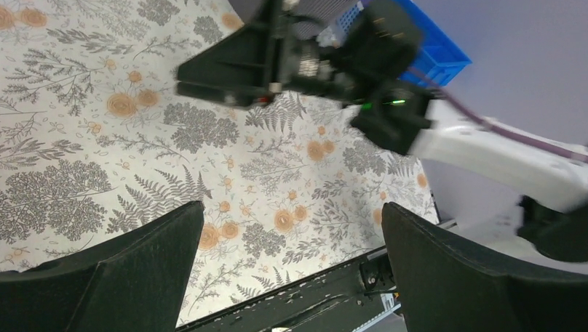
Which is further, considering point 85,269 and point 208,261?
point 208,261

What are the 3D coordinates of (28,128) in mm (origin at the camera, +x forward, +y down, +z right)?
(401, -48, -341)

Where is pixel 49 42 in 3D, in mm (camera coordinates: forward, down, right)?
(441, -174, -345)

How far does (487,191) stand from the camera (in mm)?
813

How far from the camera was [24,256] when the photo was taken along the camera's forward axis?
367 millimetres

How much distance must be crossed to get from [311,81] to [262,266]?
0.335 m

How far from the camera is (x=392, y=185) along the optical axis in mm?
776

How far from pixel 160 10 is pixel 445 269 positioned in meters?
0.621

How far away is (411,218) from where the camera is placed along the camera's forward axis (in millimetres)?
117

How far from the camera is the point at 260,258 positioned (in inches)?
20.91

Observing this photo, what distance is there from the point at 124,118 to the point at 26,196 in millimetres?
158

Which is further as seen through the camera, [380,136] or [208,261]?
[208,261]

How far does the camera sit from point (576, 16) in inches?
24.52

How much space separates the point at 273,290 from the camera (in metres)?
0.541

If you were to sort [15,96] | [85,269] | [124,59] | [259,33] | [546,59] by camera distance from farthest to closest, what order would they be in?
[546,59] → [124,59] → [15,96] → [259,33] → [85,269]

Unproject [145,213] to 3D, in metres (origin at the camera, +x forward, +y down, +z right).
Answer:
(0.451, 0.068, -0.214)

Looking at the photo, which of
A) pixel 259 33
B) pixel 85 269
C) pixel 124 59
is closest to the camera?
pixel 85 269

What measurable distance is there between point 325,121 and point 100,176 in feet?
1.477

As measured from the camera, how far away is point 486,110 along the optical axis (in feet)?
2.554

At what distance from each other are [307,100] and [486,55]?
1.544 feet

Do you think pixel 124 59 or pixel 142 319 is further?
pixel 124 59

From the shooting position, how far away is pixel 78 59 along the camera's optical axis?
1.498ft

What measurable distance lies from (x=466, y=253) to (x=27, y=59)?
554 millimetres
